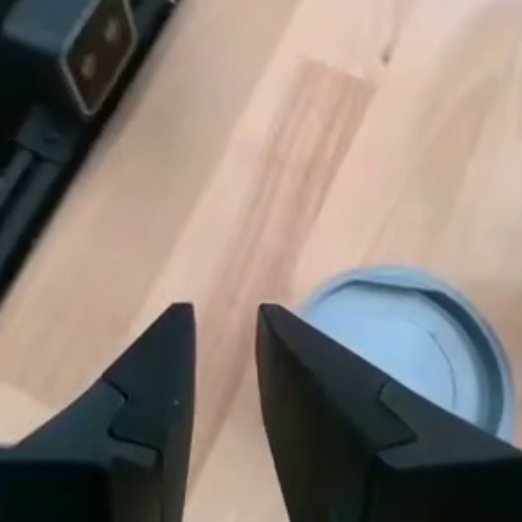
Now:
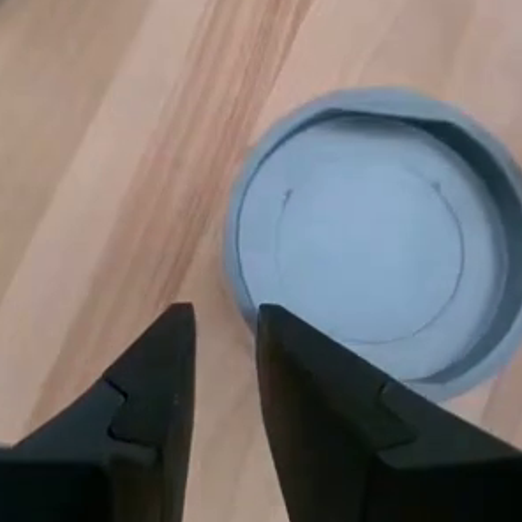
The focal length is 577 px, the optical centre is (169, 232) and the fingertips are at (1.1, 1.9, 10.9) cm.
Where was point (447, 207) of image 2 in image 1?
[440, 350]
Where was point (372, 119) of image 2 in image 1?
[385, 287]
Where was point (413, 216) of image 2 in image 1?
[416, 355]
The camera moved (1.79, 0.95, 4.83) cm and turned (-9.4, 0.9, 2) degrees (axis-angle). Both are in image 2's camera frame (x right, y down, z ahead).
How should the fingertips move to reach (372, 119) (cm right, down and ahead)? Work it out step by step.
In image 1: (385, 287)
Lens distortion: small
With the camera's turn undone = (385, 287) rotated by (9.4, -0.9, -2) degrees = (375, 185)
Shift in y = 185 - 119 = 66 px
Pixels from centre = 185 - 232 = -47 px
Depth = (focal length * move down - pixels from centre * move ahead) / shift = (577 * 0.95 - (-47) * 4.83) / 66 = (548.15 - (-227.01)) / 66 = 775.16 / 66 = 11.7 cm
Right of the camera = (x - centre x) * depth / focal length = (372 - 169) * 11.7 / 577 = 4.1 cm
Down from the camera = (y - centre y) * depth / focal length = (119 - 232) * 11.7 / 577 = -2.3 cm
Offset = (right, down, depth) - fingertips = (4.1, -2.3, 11.7) - (1.1, 1.9, 10.9) = (3.0, -4.2, 0.8) cm
Between the fingers? no
